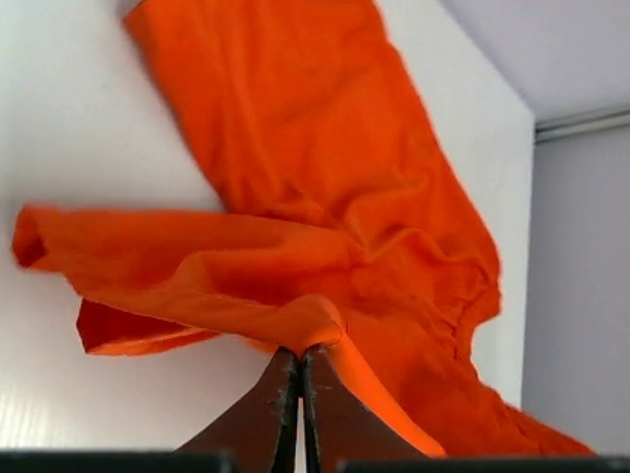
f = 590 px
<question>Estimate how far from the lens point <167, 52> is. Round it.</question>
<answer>41 cm.</answer>
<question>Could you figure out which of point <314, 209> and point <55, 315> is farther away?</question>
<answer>Point <314, 209>.</answer>
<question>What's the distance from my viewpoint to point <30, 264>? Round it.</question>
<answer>32 cm.</answer>
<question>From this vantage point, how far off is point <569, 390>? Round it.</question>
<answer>86 cm.</answer>
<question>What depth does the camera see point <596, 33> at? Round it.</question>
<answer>77 cm.</answer>
